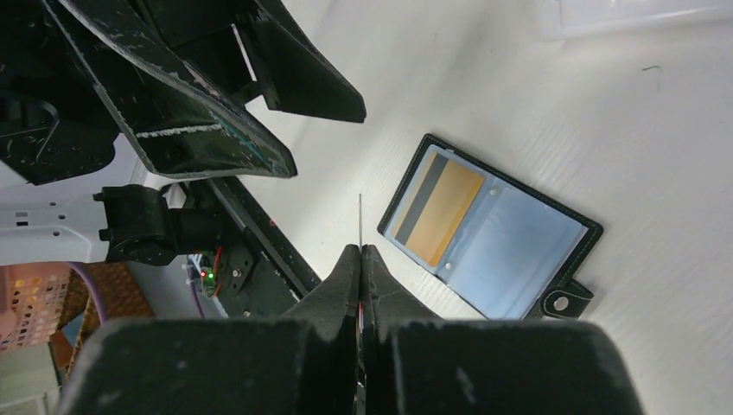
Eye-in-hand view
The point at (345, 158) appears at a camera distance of 16 inches.
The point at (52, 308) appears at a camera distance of 29 inches.
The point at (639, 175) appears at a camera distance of 9 inches.
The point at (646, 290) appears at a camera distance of 9 inches.
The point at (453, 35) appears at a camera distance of 13 inches.
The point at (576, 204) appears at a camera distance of 10 inches.
